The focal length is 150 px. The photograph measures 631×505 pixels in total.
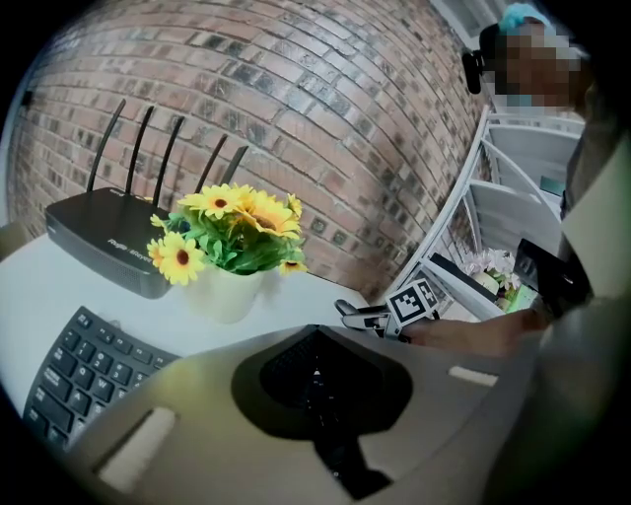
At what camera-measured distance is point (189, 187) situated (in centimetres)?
27.8

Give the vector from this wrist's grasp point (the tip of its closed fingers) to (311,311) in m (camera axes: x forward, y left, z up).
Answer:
(0.200, 0.014, -0.075)

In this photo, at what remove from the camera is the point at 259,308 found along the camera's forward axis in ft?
0.78

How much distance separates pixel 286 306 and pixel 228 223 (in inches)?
7.86

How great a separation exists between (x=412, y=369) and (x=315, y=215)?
1.269 ft

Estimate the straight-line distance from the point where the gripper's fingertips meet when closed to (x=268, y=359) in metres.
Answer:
0.06

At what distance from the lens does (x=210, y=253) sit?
13.6 cm

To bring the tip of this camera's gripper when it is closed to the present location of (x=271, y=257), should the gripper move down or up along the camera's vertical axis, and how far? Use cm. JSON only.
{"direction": "up", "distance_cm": 4.6}

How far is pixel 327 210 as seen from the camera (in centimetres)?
40.2

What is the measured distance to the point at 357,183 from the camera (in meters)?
0.39

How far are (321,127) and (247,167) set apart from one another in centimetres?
20.4

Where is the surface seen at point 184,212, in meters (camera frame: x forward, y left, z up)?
(0.129, 0.140, 0.043)

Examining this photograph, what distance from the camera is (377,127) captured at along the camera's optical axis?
1.082ft

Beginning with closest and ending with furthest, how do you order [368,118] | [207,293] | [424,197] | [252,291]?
[207,293]
[252,291]
[368,118]
[424,197]

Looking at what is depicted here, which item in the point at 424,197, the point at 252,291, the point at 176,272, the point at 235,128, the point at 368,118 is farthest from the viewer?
the point at 424,197

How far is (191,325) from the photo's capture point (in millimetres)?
140

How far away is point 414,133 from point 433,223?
0.38 meters

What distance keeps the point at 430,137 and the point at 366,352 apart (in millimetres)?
684

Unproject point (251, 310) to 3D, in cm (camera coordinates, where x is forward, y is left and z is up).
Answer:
(22.3, 10.1, -9.5)

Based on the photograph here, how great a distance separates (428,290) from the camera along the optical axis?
0.24m

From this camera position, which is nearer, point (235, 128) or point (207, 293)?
point (207, 293)

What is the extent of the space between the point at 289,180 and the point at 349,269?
0.35 meters

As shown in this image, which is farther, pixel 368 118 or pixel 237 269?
pixel 368 118

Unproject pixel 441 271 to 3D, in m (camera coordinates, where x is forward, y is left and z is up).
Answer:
(0.443, -0.463, -0.072)

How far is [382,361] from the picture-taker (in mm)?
52

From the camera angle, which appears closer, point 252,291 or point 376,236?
point 252,291

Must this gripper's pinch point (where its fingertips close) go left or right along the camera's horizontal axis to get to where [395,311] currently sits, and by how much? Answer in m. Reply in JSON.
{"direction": "right", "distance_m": 0.143}
